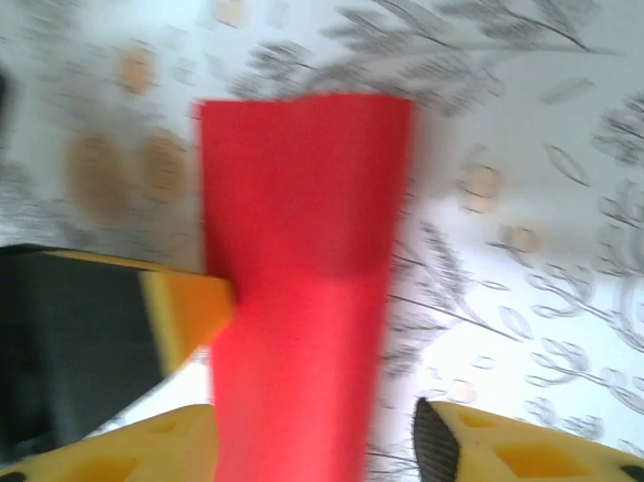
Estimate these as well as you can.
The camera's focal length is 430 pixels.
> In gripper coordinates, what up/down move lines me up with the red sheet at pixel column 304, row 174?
4 centimetres up.
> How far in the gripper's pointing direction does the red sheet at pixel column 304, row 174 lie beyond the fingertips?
Around 7 centimetres.
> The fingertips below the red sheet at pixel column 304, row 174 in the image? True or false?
True.
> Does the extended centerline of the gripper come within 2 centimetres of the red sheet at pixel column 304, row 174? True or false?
False.
